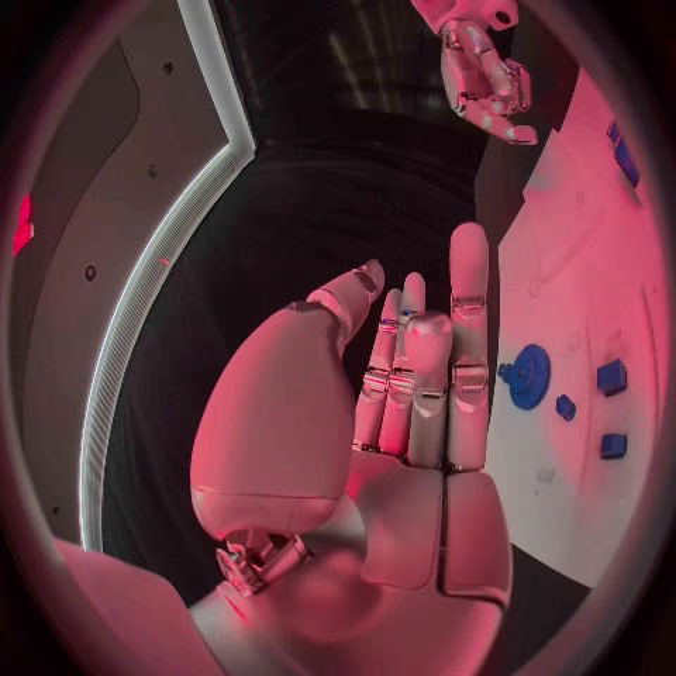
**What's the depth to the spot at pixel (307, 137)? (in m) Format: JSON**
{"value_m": 1.073}

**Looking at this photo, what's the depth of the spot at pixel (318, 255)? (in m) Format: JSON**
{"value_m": 0.769}

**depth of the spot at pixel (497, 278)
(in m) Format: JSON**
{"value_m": 0.284}

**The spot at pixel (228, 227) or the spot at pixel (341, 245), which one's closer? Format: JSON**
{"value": "spot at pixel (341, 245)"}

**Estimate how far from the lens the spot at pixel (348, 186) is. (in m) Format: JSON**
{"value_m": 0.874}

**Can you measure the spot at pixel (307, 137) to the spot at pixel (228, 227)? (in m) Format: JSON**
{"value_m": 0.765}

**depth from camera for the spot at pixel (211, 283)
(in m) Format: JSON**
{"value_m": 0.863}

